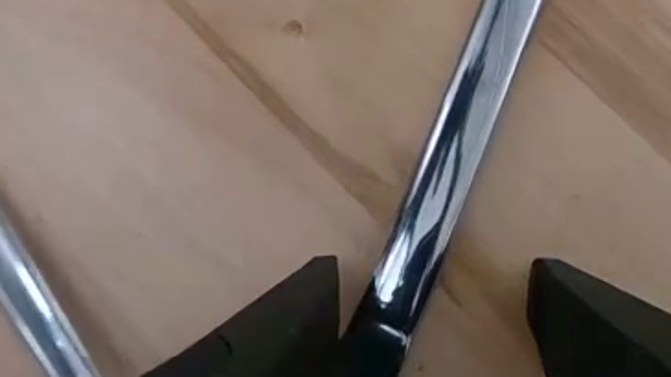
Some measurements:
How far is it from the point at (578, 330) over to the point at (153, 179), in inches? 3.2 in
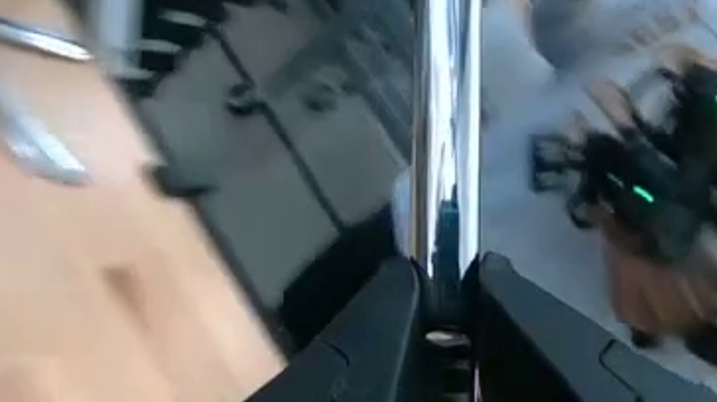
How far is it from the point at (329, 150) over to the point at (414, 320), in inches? 89.0 in
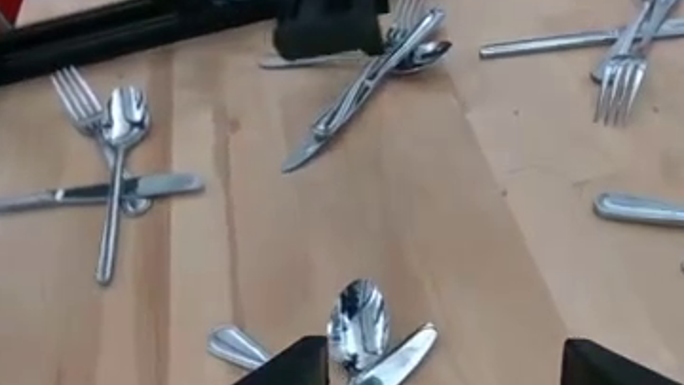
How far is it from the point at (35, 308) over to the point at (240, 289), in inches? 5.7 in
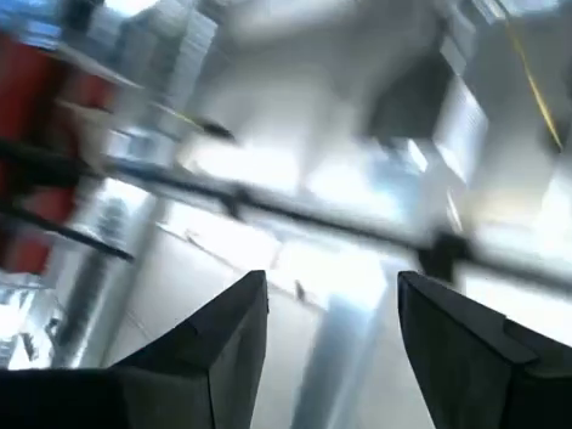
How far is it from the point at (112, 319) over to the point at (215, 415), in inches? 175.9 in
